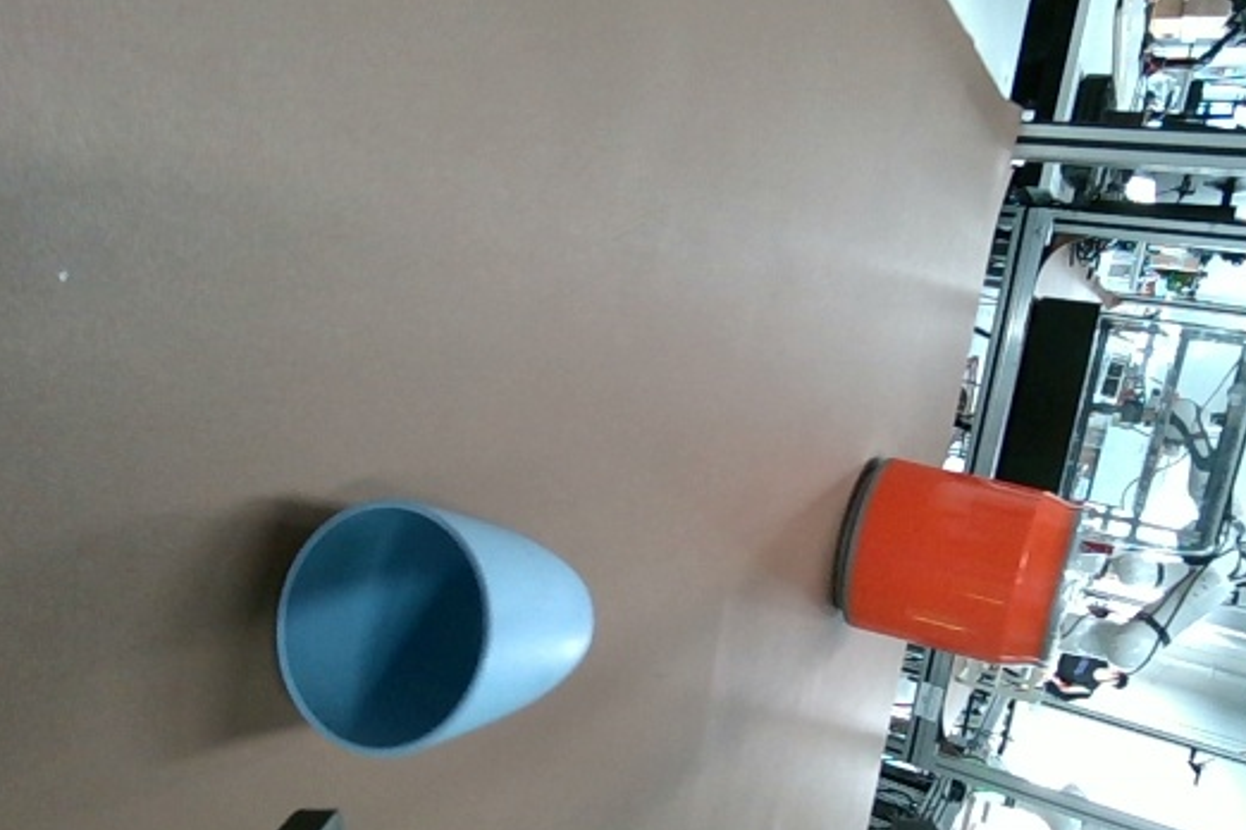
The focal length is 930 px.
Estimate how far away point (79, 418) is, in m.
0.227
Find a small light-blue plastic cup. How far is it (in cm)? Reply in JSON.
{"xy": [426, 618], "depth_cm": 33.8}
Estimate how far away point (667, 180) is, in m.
0.454
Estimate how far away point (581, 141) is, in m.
0.384
